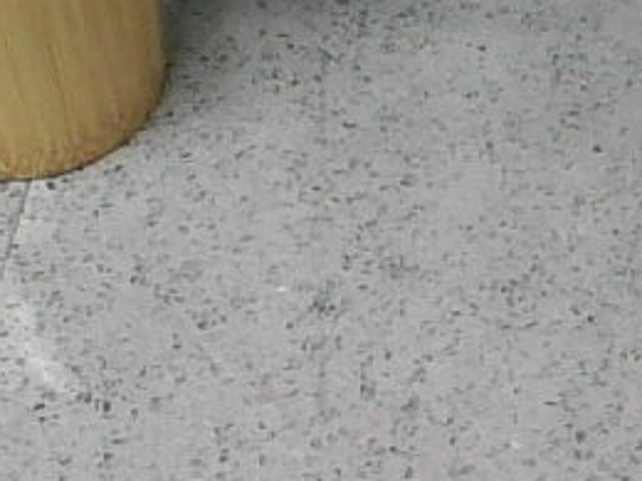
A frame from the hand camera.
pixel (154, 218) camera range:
32.8 centimeters
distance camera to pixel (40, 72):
30.4 centimeters
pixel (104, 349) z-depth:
30.6 centimeters
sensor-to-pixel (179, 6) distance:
37.3 centimeters
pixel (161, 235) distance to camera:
32.5 centimeters
